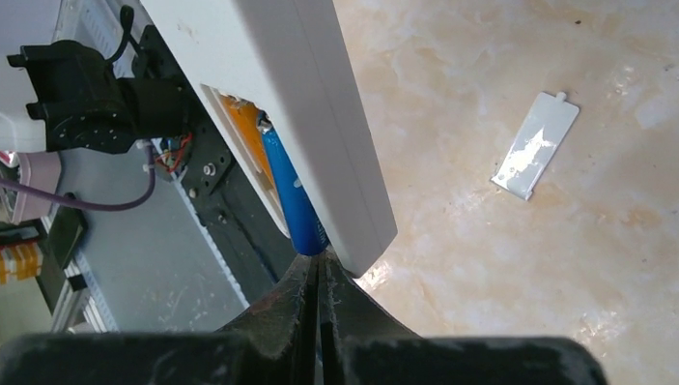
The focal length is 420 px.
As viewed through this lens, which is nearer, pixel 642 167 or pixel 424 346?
pixel 424 346

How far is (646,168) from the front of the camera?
220mm

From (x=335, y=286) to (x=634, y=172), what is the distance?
20.2 cm

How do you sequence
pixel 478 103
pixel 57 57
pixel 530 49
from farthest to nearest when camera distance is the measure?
pixel 57 57, pixel 478 103, pixel 530 49

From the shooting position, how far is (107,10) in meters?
0.524

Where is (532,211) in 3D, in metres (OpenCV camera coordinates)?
(0.119, 0.012, 0.258)

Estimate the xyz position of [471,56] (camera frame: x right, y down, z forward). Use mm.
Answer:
(83, -85, 264)

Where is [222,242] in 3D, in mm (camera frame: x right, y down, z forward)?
(-127, 54, 452)

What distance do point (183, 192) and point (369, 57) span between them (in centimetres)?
29.1

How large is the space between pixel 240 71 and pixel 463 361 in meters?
0.058

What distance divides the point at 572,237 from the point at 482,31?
135 mm

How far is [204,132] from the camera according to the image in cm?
43.5

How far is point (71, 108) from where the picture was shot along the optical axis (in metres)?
0.327

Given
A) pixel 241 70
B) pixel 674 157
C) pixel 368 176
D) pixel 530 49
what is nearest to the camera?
pixel 241 70

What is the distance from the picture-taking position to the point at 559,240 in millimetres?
252

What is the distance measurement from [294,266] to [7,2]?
26.93 inches

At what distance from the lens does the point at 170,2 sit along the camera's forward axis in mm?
71

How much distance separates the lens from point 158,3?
0.246 feet

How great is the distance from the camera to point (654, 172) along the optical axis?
218mm

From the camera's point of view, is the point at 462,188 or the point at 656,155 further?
the point at 462,188

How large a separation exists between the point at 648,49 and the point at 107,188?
650 mm

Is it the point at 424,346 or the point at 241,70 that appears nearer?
the point at 424,346

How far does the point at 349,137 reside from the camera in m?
0.089
